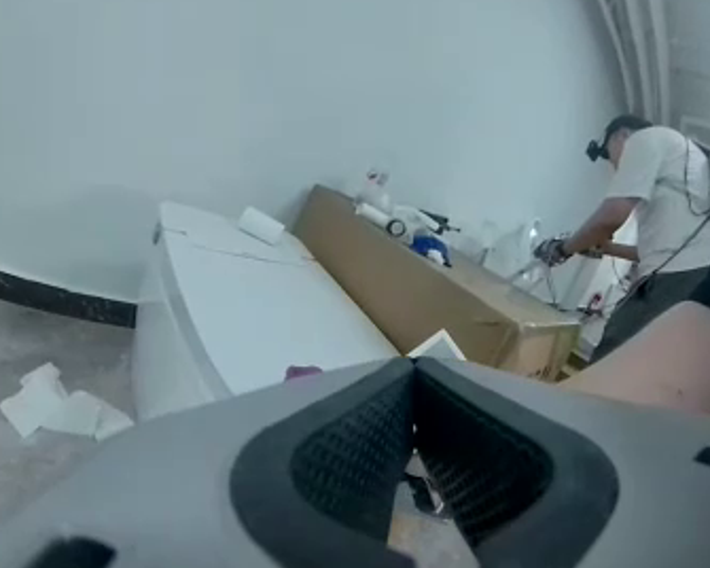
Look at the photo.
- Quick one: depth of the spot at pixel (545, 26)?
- 1.164 metres
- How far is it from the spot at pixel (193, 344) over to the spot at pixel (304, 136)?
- 0.739 metres
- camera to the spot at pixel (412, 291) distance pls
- 0.662 metres
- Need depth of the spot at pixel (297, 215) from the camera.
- 1.080 metres
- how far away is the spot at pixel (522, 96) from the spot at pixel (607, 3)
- 1.034 metres
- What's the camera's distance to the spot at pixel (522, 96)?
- 1.354 metres
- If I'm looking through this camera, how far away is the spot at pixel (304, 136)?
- 0.938 metres
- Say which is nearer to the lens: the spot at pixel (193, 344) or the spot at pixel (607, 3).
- the spot at pixel (193, 344)
